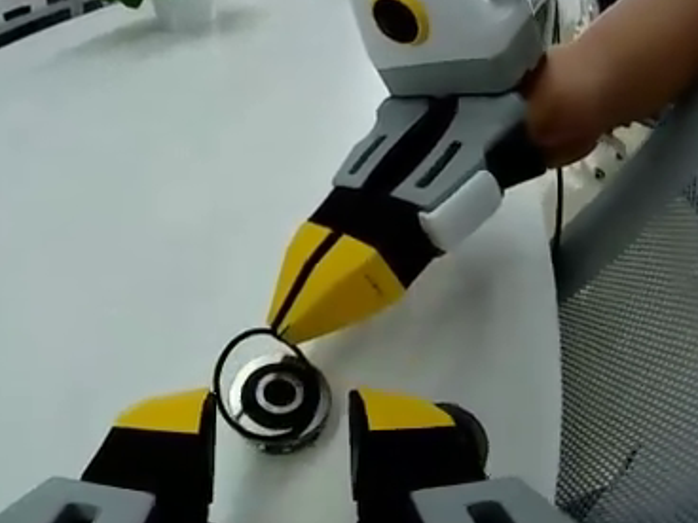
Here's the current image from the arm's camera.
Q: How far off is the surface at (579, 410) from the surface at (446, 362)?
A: 9.9 centimetres
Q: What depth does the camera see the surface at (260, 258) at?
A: 23.5 centimetres
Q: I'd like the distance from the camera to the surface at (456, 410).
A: 15.6 centimetres
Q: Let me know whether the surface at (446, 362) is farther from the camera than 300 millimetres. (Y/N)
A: N
